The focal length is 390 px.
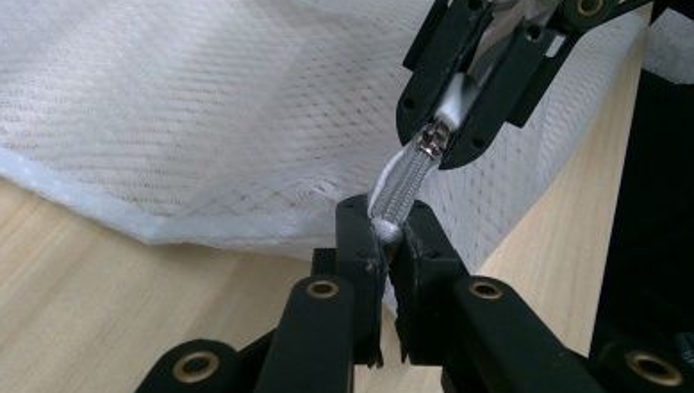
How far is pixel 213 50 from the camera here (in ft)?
0.623

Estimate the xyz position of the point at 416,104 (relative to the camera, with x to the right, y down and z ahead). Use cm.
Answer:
(1.8, -2.4, 10.3)

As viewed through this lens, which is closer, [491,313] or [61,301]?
[491,313]

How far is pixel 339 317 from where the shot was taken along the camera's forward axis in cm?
6.3

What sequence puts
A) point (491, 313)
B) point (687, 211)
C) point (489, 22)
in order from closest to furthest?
point (491, 313)
point (489, 22)
point (687, 211)

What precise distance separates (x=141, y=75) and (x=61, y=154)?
49mm

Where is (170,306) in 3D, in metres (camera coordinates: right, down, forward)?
(-0.064, 0.040, 0.139)

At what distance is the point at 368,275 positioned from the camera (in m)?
0.076

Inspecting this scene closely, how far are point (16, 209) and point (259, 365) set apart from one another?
5.40 inches

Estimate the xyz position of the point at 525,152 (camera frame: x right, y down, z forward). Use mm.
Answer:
(84, -21, 183)

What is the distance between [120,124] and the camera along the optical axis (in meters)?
0.164

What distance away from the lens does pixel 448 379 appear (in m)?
0.074

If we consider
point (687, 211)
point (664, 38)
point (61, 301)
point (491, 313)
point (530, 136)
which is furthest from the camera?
point (664, 38)

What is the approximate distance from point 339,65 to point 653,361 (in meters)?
0.176

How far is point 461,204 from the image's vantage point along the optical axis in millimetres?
163

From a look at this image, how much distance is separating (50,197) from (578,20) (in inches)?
7.14

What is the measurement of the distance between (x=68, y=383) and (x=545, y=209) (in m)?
0.203

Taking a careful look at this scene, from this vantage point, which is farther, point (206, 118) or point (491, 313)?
point (206, 118)

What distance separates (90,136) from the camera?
160 millimetres

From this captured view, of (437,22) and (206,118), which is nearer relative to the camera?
(437,22)

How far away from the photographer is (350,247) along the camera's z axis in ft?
0.264

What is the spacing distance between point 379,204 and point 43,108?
157 mm

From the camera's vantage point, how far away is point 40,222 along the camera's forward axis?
0.143 meters
